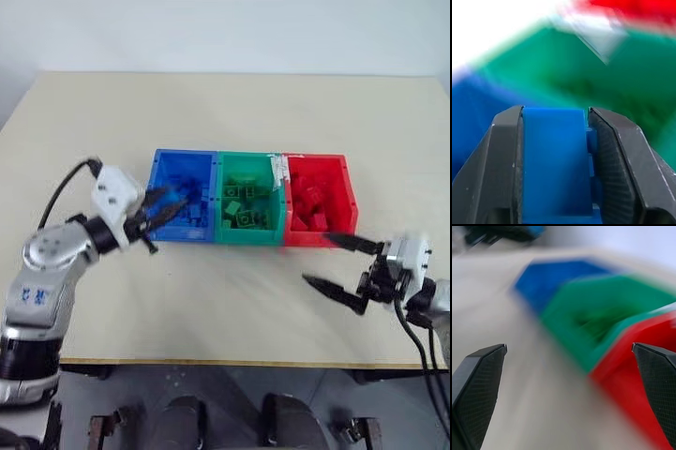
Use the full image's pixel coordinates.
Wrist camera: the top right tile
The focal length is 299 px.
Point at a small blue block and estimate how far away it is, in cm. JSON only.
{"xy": [554, 157], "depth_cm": 8.2}
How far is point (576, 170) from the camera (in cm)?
8.1
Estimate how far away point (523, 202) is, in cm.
8.0
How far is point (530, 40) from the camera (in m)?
0.296
